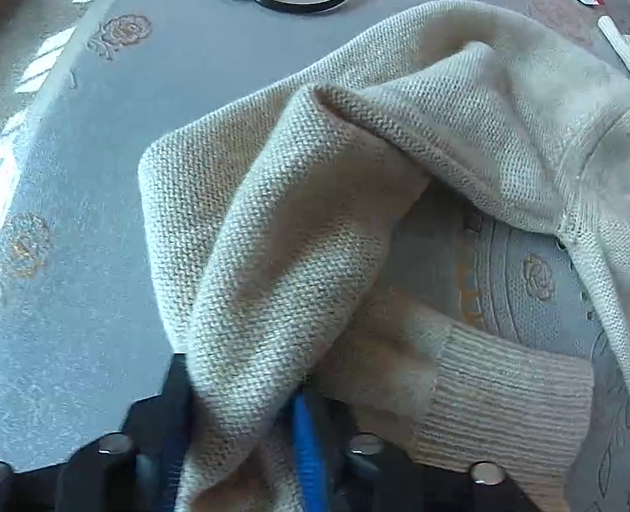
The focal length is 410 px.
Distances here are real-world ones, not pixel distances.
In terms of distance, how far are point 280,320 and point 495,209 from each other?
0.103 meters

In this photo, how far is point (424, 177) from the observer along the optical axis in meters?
0.143

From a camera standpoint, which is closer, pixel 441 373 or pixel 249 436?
pixel 249 436

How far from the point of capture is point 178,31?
0.572 feet

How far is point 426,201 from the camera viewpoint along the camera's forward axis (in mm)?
164

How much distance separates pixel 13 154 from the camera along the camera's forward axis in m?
0.135

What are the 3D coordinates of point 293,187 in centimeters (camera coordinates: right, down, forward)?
(-0.5, -1.8, 10.7)

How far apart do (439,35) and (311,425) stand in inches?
6.43

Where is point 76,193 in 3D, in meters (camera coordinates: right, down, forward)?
(-0.088, -0.024, 0.136)

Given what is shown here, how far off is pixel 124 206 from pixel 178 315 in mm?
55

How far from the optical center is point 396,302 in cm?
13.8

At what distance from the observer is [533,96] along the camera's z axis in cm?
17.6

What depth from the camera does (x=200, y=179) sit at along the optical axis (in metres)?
0.118

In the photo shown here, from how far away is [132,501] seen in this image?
6.1 cm

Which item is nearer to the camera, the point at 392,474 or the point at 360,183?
the point at 392,474

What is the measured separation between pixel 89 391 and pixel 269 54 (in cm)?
16.1

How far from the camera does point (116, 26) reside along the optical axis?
170 millimetres

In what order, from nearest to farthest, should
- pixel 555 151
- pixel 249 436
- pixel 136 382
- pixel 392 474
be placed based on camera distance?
pixel 392 474 → pixel 249 436 → pixel 136 382 → pixel 555 151

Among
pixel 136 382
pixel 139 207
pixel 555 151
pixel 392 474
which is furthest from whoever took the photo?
pixel 555 151

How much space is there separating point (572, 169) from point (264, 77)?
0.483 feet

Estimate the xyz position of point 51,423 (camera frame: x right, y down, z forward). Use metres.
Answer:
(-0.084, 0.056, 0.108)

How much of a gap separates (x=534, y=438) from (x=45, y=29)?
5.533 ft
